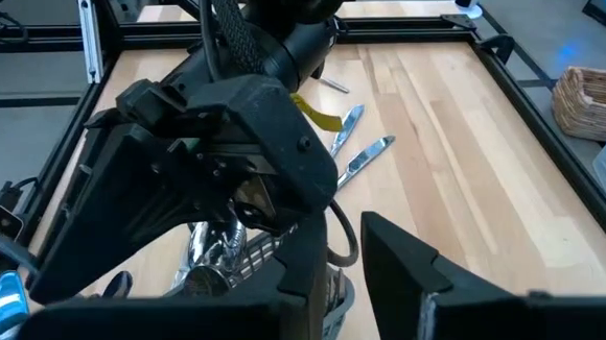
Prompt: Camera-wise, point (x=103, y=35) or point (x=105, y=212), which is closer?
Response: Closer: point (x=105, y=212)

Prompt: So how far away from us is point (x=49, y=118) in this picture?
Response: 71.1 inches.

Prompt: So how far away from us is point (x=83, y=10) in this picture?
Response: I'd estimate 23.5 inches.

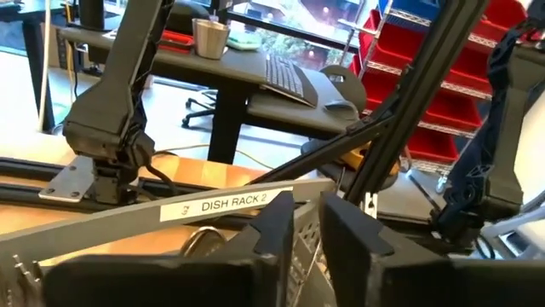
Prompt: Camera-wise, point (x=427, y=135) or point (x=157, y=93), which is closer?
Response: Closer: point (x=427, y=135)

Prompt: So how far away from us is point (x=288, y=46) in this picture?
Response: 121.7 inches.

Prompt: So how far away from us is point (x=356, y=235) in this picture?
Response: I'd estimate 2.7 inches.

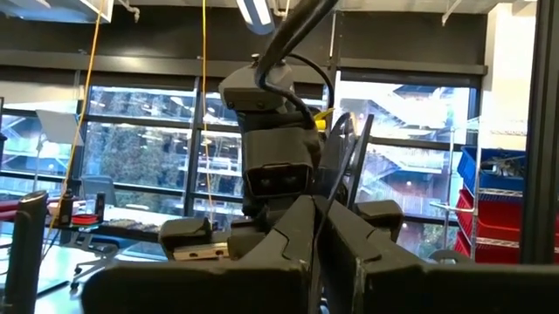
Prompt: So how far away from us is point (x=130, y=116) in this picture?
Response: 137.1 inches.

Prompt: So how far away from us is point (x=472, y=78) in this picture?
Response: I'd estimate 119.3 inches.

